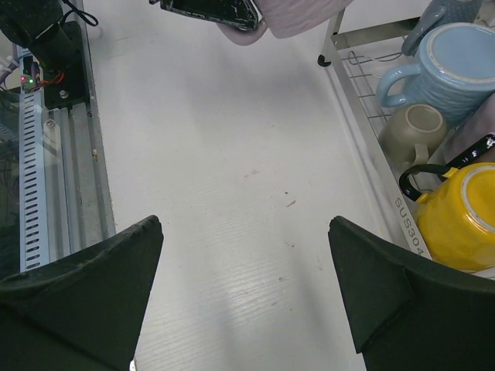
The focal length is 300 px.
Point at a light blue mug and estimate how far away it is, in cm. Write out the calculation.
Location: (451, 75)
Edge pixels: (419, 48), (475, 108)
Size in pixels = sqrt((475 - 419)^2 + (108 - 48)^2) = 82 px
True size ≈ 9.2 cm
Depth = focal length * true size / size in pixels = 300 * 9.2 / 82 = 33.7 cm
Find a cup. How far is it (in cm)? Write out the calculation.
Location: (414, 131)
Edge pixels: (390, 118), (434, 150)
Size in pixels = sqrt((434 - 390)^2 + (150 - 118)^2) = 54 px
True size ≈ 5.9 cm
Depth = focal length * true size / size in pixels = 300 * 5.9 / 54 = 32.8 cm
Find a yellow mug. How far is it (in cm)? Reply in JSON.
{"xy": [454, 214], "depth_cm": 25.7}
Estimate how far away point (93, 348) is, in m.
0.083
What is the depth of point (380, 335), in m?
0.093
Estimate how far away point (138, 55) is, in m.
0.527
